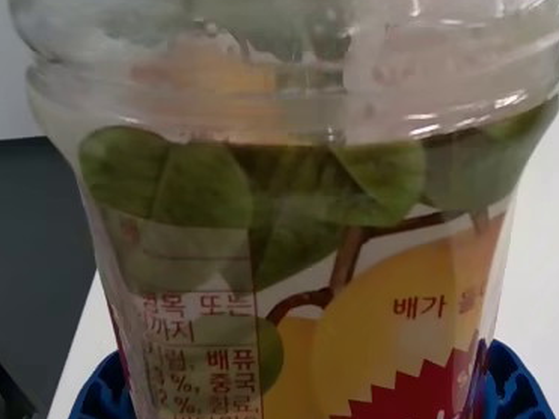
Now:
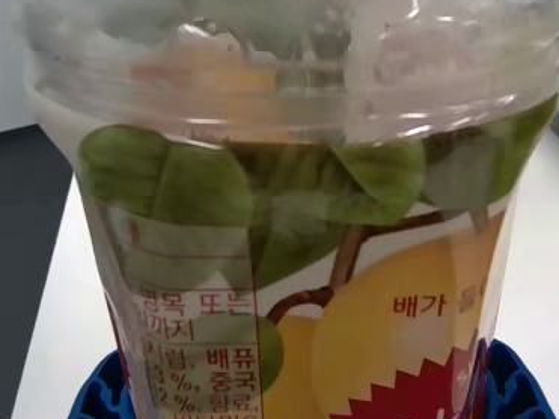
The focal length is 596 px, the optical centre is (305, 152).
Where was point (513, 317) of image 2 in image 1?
out of view
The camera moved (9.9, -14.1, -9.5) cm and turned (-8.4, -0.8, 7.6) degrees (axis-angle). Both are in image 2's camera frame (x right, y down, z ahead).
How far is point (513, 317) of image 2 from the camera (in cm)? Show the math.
In image 1: out of view, so can't triangulate
Depth by eye ≈ 37.0 cm
